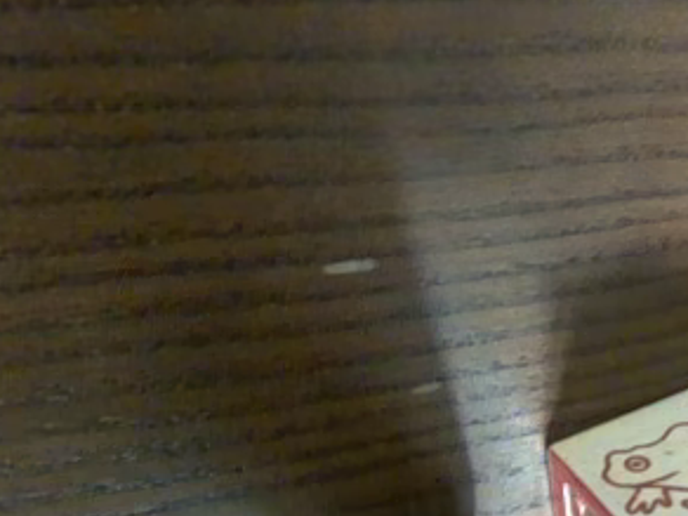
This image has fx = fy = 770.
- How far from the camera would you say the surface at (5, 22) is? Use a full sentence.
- The camera sees the surface at (5, 22) at a depth of 6.5 cm.
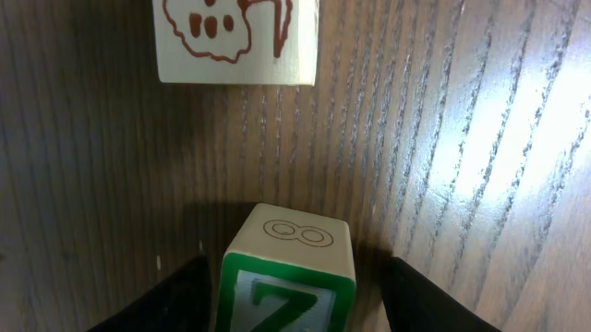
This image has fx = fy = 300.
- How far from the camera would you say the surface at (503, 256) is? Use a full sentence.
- The camera sees the surface at (503, 256) at a depth of 9.0 cm.
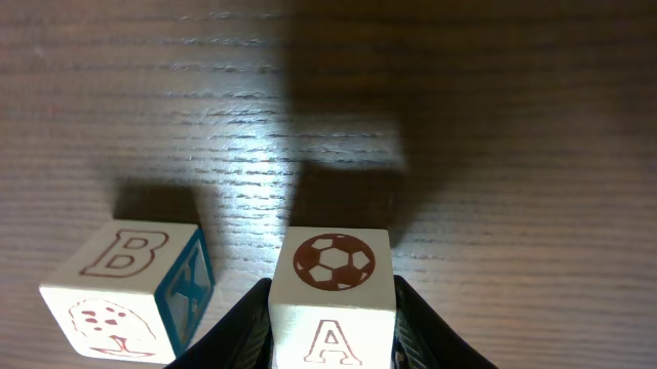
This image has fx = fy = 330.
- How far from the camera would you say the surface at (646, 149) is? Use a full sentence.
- The camera sees the surface at (646, 149) at a depth of 8.3 cm.
